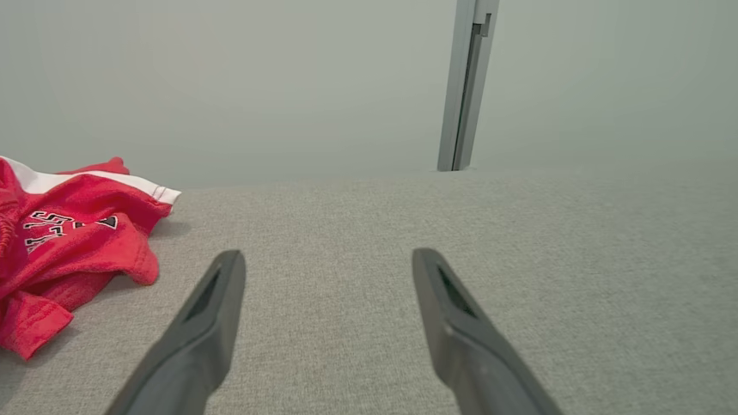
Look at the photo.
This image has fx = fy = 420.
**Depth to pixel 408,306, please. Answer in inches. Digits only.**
10.5

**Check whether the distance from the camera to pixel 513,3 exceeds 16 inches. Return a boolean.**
True

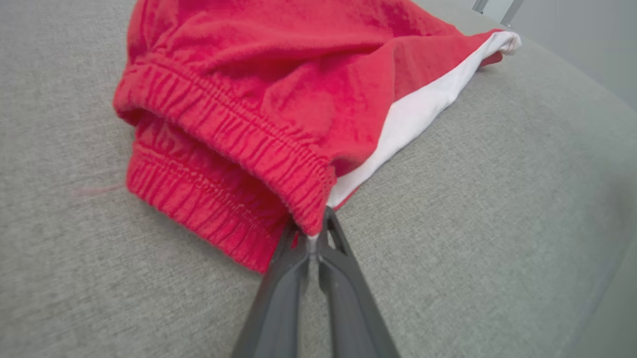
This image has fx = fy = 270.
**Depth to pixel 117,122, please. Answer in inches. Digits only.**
5.0

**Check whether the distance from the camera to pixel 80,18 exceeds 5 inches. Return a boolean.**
True

